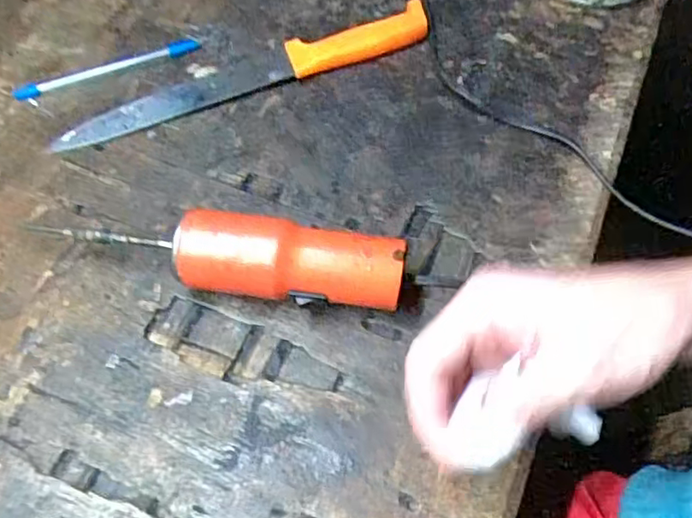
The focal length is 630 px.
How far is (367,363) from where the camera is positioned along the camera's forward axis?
348mm

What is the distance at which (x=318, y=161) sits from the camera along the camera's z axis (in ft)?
1.399

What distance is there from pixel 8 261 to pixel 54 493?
5.93 inches

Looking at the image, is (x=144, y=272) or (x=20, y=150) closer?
(x=144, y=272)

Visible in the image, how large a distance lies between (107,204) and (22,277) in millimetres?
68

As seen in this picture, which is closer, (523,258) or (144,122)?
(523,258)

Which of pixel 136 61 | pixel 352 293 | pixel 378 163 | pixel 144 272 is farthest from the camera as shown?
pixel 136 61

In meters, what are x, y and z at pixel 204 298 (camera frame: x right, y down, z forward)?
(-0.084, 0.023, 0.367)

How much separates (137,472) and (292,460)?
0.261 feet

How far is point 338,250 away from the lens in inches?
13.51

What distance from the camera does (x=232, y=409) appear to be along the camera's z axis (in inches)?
13.21

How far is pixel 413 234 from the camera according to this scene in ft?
1.297

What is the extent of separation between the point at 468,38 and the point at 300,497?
1.187 ft

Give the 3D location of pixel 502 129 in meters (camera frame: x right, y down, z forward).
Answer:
(0.109, -0.090, 0.438)

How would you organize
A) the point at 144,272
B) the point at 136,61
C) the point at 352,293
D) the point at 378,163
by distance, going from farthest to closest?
the point at 136,61
the point at 378,163
the point at 144,272
the point at 352,293

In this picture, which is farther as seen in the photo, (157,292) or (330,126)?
(330,126)

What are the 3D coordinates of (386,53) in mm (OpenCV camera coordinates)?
(30, -156, 475)

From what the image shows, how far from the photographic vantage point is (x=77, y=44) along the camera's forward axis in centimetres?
49.2

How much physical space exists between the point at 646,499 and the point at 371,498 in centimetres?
18.8

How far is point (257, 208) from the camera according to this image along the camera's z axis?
405mm

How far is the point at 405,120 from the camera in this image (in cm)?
44.4

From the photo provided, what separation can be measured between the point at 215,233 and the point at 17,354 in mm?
133

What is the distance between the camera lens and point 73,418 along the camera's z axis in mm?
331
